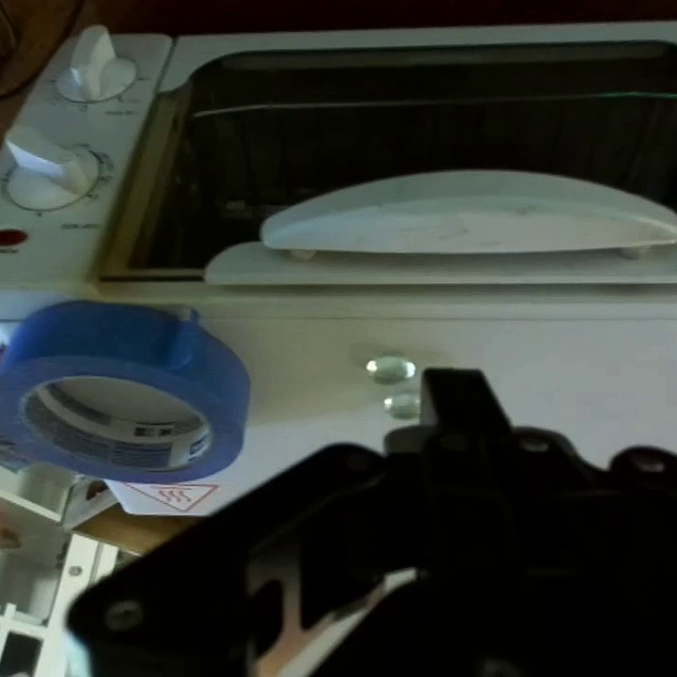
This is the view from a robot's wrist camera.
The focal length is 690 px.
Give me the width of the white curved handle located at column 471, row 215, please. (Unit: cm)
Roughly 2.8cm.

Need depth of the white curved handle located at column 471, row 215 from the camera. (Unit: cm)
About 22.7cm.

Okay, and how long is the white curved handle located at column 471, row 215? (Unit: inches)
About 5.4in, I think.

